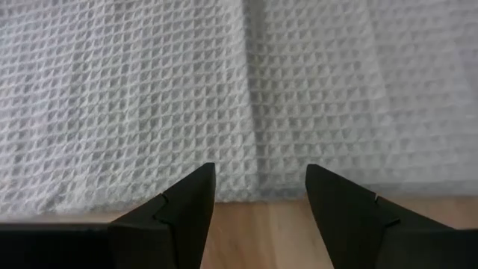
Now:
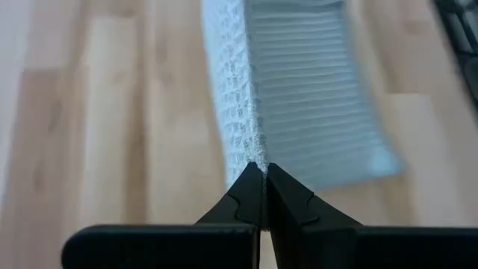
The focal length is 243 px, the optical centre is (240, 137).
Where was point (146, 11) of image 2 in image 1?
out of view
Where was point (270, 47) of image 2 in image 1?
out of view
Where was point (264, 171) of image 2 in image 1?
on the gripper
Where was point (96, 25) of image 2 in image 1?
out of view
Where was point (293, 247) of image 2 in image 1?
on the gripper
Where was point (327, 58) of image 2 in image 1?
out of view
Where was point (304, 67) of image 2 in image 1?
out of view
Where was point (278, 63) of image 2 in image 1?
out of view
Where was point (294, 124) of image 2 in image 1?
out of view
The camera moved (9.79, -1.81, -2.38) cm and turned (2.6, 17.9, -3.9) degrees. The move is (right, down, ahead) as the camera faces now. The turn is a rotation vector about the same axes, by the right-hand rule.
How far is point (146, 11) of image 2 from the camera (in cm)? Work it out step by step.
Same point in image 1: out of view, so can't triangulate
Estimated depth: about 19.6 cm
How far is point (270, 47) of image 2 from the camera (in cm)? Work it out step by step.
Same point in image 1: out of view, so can't triangulate
Estimated depth: about 20.2 cm
